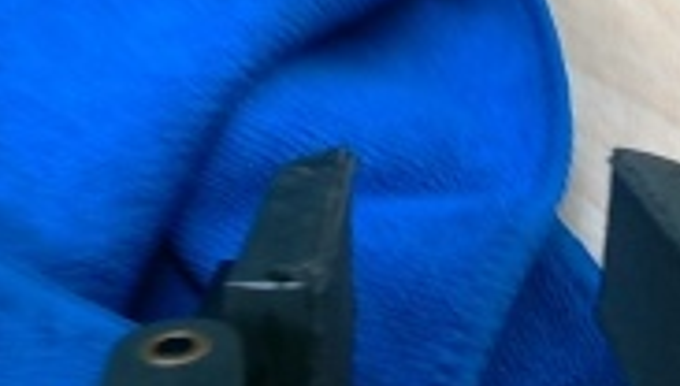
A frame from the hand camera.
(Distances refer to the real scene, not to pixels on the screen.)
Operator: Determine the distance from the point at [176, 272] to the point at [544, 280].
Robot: 6.1 cm
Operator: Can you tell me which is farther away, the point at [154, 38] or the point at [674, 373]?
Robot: the point at [154, 38]
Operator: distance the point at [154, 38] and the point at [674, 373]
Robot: 11.0 cm
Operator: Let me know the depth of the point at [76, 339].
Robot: 9.5 cm
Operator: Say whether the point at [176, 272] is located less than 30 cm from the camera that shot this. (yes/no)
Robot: yes
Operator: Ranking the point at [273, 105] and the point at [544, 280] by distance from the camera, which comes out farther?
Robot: the point at [273, 105]
